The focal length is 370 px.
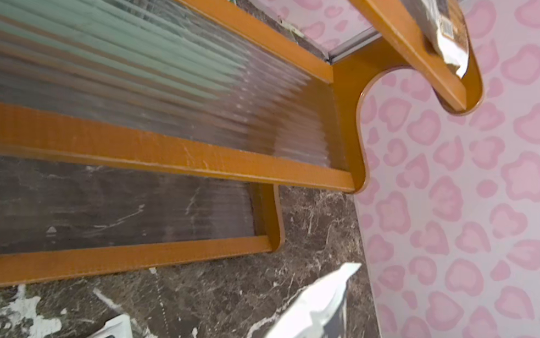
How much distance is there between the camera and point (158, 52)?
260 mm

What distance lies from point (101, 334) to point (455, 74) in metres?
0.35

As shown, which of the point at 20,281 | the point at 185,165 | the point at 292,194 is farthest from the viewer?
the point at 292,194

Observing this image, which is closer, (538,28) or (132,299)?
(132,299)

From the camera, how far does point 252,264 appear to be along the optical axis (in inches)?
18.88

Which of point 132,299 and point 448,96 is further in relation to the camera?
point 132,299

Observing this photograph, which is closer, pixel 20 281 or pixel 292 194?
pixel 20 281

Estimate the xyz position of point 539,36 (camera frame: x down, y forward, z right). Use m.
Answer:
(-0.228, 0.642, 0.500)

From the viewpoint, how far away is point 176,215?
1.359 ft

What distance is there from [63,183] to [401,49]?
293 millimetres

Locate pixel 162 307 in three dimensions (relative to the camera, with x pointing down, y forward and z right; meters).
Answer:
(0.129, 0.373, -0.104)

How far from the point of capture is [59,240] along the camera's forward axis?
32.2 centimetres

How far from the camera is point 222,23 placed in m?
0.31

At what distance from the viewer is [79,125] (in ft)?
0.64

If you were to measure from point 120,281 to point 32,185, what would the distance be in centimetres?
10.5

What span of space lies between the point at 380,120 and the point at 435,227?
0.26 meters

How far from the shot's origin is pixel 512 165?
652mm

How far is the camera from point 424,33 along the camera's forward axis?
0.24 m

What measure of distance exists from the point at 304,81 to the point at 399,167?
47.9cm

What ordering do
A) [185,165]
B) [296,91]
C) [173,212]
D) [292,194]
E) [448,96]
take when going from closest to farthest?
1. [185,165]
2. [448,96]
3. [296,91]
4. [173,212]
5. [292,194]

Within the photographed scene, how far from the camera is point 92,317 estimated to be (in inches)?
12.78

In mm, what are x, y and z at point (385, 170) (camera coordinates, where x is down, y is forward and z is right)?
(5, 814, 264)
